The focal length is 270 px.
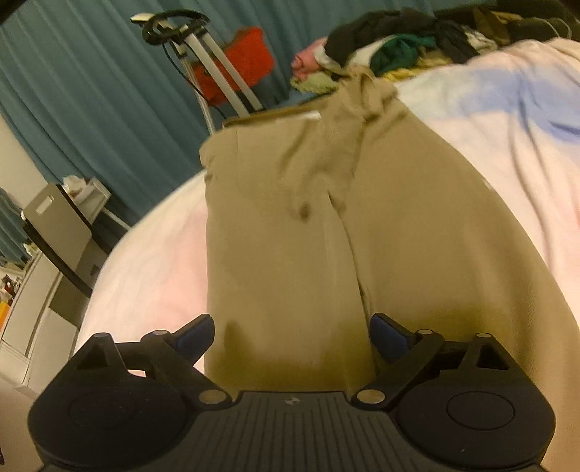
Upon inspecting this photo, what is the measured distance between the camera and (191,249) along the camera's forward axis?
278 mm

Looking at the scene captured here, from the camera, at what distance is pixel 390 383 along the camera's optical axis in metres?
0.064

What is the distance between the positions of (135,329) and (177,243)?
113mm

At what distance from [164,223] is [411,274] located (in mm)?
330

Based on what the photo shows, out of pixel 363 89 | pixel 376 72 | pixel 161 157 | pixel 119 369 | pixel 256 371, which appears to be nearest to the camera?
pixel 119 369

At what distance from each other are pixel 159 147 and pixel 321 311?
144.8 centimetres

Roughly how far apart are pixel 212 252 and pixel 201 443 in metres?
0.204

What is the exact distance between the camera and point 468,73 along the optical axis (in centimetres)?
24.2

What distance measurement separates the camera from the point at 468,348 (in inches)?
2.98

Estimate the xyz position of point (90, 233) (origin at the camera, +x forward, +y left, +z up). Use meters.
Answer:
(1.016, 0.997, 0.075)

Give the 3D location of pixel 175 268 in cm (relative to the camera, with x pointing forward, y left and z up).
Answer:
(27.0, 13.1, -2.1)

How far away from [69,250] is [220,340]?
1.114 meters

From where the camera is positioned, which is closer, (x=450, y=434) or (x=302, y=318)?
(x=450, y=434)

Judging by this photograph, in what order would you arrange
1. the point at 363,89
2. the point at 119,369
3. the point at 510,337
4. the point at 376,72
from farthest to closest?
1. the point at 376,72
2. the point at 363,89
3. the point at 510,337
4. the point at 119,369

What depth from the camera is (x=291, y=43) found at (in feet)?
3.266

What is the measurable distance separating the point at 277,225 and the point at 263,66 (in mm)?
886

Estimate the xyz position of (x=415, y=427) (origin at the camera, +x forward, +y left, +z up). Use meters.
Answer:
(0.045, -0.026, -0.039)

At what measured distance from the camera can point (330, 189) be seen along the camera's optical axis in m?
0.214

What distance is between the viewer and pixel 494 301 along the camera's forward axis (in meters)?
0.111

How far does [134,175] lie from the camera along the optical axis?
4.304ft

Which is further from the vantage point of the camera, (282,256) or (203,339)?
(282,256)

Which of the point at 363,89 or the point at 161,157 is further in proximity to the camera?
the point at 161,157

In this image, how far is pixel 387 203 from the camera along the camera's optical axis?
0.186 metres
